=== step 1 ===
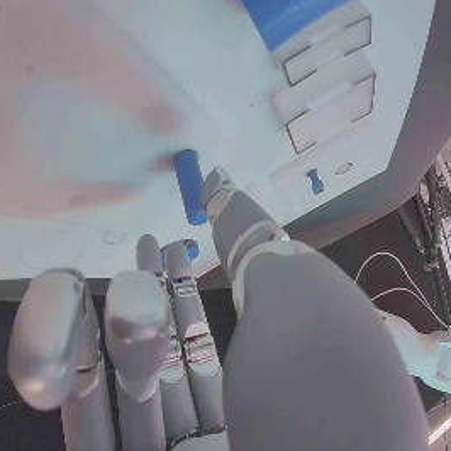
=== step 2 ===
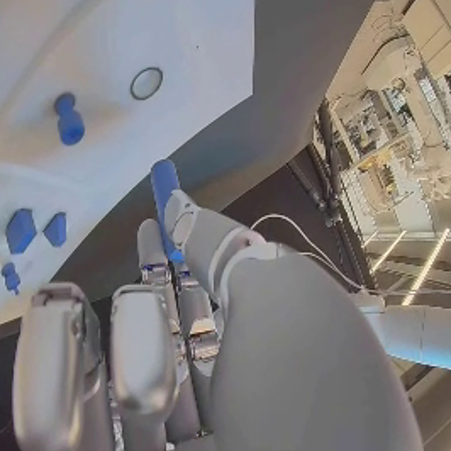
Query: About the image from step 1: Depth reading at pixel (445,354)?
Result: 348 millimetres
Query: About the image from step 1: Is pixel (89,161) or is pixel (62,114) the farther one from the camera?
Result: pixel (89,161)
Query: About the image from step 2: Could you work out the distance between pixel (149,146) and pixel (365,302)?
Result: 461 millimetres
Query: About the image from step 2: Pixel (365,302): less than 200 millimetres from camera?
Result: no
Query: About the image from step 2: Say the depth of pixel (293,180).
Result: 687 millimetres
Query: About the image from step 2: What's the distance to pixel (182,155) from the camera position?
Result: 263 millimetres
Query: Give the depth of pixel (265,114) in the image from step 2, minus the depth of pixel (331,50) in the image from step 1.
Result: 191 millimetres
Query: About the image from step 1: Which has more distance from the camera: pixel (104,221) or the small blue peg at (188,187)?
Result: pixel (104,221)
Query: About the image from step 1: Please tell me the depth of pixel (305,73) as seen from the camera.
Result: 125 millimetres
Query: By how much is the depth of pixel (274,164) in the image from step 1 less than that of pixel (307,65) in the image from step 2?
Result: 35 millimetres
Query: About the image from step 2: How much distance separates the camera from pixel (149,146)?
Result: 204 millimetres
